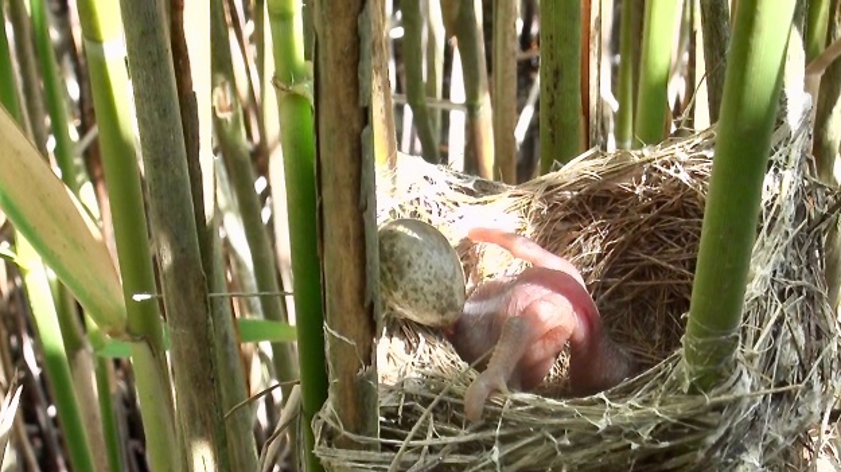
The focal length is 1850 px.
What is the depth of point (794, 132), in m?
0.236
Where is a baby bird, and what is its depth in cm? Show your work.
Location: (533, 327)
Edge pixels: (471, 291), (620, 381)
Size in the image = √((620 − 471)² + (381 − 291)²) = 174 px
True size ≈ 2.6 cm
Depth = focal length × true size ÷ size in the image = 1850 × 2.6 ÷ 174 = 27.6 cm
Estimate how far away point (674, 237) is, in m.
0.282
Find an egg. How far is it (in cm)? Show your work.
Location: (420, 273)
Edge pixels: (393, 219), (447, 327)
Size in the image = √((447 − 393)² + (327 − 219)²) = 121 px
True size ≈ 1.7 cm
Depth = focal length × true size ÷ size in the image = 1850 × 1.7 ÷ 121 = 26.0 cm
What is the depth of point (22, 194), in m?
0.197
